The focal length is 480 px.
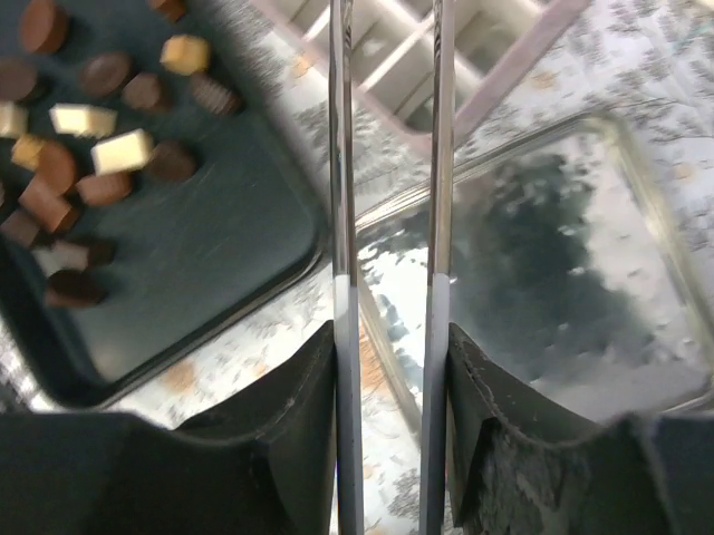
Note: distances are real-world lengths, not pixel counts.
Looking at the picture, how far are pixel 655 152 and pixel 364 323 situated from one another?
203 mm

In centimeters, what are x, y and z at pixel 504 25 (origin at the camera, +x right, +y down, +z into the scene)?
(8.9, -14.6, 28.4)

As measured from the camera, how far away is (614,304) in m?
0.274

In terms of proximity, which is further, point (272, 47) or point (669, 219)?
point (272, 47)

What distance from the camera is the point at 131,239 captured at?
0.354m

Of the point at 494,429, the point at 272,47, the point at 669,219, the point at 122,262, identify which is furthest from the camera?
the point at 122,262

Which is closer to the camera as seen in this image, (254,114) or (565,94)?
(565,94)

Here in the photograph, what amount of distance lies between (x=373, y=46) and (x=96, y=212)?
0.227m

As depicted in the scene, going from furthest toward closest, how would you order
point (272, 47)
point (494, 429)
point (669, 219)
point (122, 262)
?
point (122, 262), point (272, 47), point (669, 219), point (494, 429)

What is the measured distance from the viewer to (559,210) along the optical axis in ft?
0.915

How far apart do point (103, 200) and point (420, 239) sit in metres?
0.217

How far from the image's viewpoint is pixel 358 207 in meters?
0.312

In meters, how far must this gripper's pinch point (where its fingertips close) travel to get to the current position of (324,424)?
0.047

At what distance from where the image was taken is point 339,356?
11.9cm

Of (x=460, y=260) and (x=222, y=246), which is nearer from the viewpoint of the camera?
(x=460, y=260)

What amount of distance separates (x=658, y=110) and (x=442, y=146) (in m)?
0.217

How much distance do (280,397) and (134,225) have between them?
0.306 metres

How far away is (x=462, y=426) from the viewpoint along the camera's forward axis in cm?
10.0

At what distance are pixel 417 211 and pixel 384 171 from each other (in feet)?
0.111

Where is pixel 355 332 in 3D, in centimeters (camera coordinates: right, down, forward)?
(0.0, 1.6, 12.0)

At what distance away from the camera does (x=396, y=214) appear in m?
0.304

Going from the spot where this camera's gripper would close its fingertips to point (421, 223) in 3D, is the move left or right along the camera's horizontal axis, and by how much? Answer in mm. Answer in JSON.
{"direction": "right", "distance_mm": 29}

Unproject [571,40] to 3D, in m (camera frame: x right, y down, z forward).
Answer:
(0.127, -0.135, 0.276)

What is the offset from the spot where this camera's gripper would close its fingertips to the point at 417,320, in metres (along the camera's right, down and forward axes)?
(0.028, 0.013, 0.154)

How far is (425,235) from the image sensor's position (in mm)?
300

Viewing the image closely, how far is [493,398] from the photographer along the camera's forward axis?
3.30 inches

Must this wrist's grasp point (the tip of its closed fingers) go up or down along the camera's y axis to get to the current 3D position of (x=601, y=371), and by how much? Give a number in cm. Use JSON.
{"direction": "down", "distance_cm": 4.3}
